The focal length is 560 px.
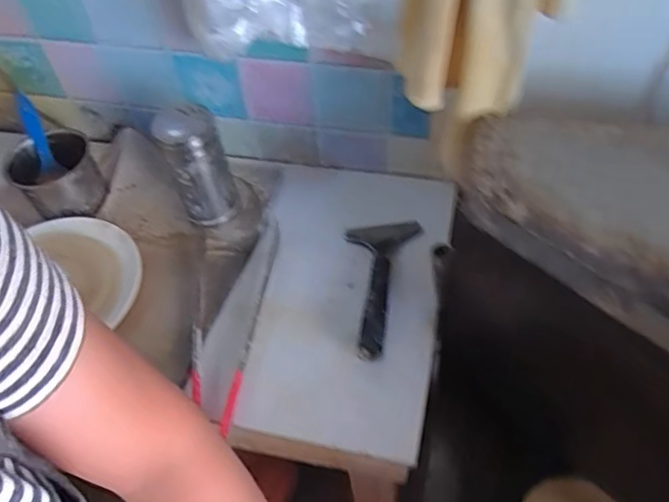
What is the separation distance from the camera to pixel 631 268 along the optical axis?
419mm

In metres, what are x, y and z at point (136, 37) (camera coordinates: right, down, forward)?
(-0.271, -0.292, 0.762)

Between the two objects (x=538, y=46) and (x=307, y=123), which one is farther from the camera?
(x=307, y=123)

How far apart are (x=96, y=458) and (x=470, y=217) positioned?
331 mm

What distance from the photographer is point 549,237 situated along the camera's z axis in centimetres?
44.8

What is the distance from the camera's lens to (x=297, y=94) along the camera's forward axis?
30.27 inches

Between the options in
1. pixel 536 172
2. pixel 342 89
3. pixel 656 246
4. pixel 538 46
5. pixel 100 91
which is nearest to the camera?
pixel 656 246

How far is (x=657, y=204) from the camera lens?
0.45 metres

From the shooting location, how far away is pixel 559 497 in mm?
583

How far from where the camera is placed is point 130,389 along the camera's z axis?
35.3 cm

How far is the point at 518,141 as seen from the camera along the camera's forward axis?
52.8 cm

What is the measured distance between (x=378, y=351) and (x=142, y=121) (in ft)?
1.79

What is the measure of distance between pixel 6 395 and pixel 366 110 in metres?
0.58

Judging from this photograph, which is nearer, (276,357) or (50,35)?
(276,357)

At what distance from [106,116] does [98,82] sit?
65mm

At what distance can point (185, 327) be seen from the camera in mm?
680

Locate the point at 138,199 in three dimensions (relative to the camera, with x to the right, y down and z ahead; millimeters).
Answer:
(-292, -77, 832)

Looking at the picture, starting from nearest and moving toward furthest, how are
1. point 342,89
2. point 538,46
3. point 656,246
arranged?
point 656,246 → point 538,46 → point 342,89

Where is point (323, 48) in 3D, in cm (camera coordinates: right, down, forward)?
(-1.3, -25.0, 68.5)

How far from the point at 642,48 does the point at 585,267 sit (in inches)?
12.99

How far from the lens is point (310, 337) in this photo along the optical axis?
0.66 meters

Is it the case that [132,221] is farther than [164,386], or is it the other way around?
[132,221]

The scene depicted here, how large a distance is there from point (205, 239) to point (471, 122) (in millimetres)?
396
